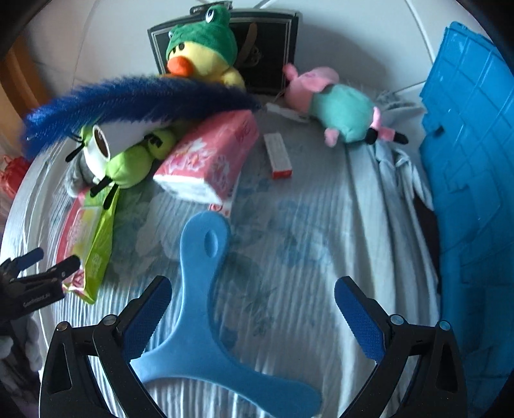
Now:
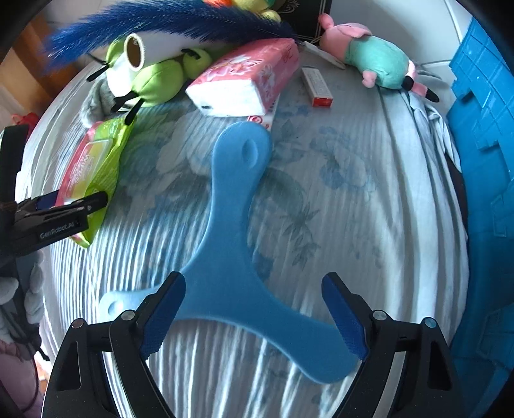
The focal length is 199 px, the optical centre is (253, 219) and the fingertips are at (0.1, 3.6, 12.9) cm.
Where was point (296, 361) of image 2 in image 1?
[263, 408]
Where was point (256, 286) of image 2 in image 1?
[224, 354]
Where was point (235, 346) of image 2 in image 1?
[213, 397]
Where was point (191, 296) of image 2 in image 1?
[173, 362]
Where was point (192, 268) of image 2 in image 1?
[171, 341]
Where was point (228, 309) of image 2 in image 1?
[203, 371]
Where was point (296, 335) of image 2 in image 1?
[260, 390]
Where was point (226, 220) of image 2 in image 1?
[195, 303]
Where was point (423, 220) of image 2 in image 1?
[380, 283]
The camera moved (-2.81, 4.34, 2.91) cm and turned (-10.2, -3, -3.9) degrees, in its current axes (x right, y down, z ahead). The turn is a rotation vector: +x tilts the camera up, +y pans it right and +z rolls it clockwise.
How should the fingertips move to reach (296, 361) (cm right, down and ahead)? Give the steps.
In image 1: (263, 408)
Lens distortion: too large to triangulate
Depth ≈ 12.2 cm
Right of the camera ≈ 3.3 cm
Down from the camera ≈ 10.9 cm
From the fingertips = (right, down, depth) − fingertips = (3.3, 10.9, 12.2) − (0.1, 3.6, 12.9) = (3.2, 7.3, -0.7) cm
Between the fingers? no
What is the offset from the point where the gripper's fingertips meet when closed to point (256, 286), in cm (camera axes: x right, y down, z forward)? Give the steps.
In image 1: (224, 354)
Lens distortion: too large to triangulate
Depth ≈ 13.9 cm
Right of the camera ≈ 0.2 cm
Down from the camera ≈ 4.9 cm
From the fingertips = (right, down, depth) − fingertips = (0.2, 4.9, 13.9) − (0.1, 3.6, 12.9) = (0.1, 1.3, 1.0) cm
Between the fingers? maybe
